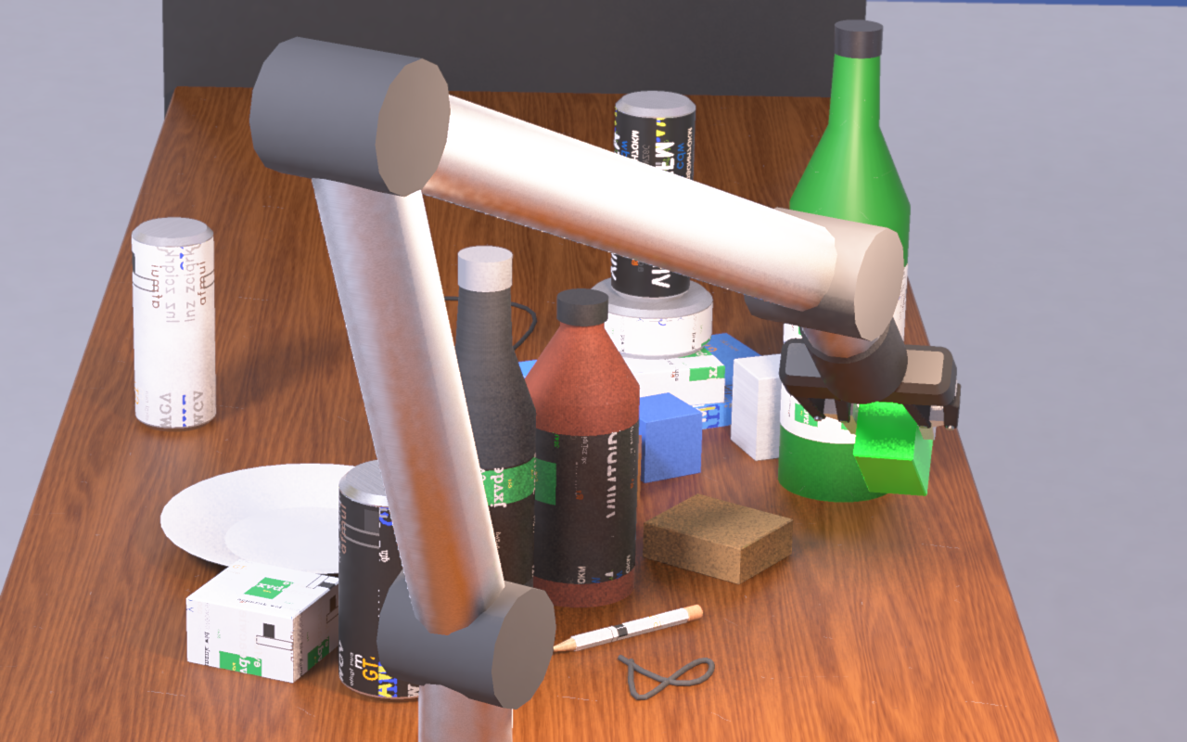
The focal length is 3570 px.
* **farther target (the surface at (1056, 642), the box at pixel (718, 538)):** the surface at (1056, 642)
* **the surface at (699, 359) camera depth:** 239 centimetres
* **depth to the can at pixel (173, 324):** 233 centimetres
